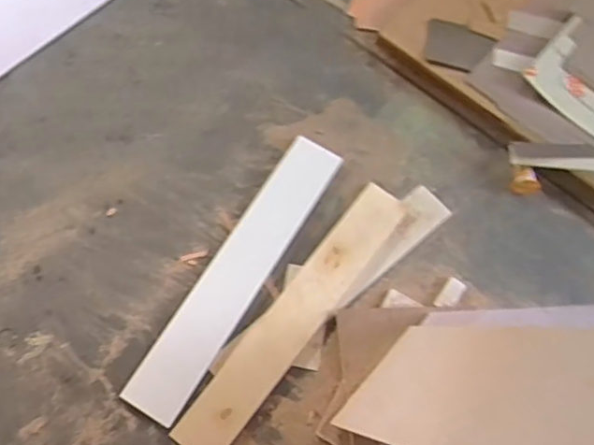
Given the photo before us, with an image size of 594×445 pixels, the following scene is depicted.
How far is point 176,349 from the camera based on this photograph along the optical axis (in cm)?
137.7

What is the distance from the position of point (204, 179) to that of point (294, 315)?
466mm

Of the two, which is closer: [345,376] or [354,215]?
[345,376]

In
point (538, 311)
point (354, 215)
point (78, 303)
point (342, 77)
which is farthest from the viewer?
point (342, 77)

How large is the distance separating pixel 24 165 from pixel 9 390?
0.621 metres

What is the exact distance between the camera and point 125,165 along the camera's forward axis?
1577 mm

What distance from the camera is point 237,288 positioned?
4.808ft

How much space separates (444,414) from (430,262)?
0.590m

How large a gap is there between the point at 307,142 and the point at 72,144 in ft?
2.209

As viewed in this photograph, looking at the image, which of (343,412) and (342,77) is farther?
(342,77)

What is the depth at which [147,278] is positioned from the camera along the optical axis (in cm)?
143.6

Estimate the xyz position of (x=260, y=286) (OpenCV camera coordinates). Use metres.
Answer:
(-0.099, 0.173, 1.481)

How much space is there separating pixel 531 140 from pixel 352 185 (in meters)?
0.610

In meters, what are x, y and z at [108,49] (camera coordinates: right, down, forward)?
(-0.551, -0.503, 1.639)

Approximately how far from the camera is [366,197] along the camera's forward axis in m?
1.626

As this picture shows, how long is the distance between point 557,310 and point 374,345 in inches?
17.45

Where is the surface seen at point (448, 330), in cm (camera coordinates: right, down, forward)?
(37.1, 27.2, 141.8)

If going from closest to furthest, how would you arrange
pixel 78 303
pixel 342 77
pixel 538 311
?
pixel 538 311 → pixel 78 303 → pixel 342 77

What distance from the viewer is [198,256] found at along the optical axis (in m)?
1.480

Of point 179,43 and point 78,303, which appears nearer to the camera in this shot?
point 78,303

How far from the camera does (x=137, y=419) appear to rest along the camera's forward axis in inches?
50.54

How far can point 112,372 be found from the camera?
1322mm

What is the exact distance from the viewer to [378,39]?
1.791 metres
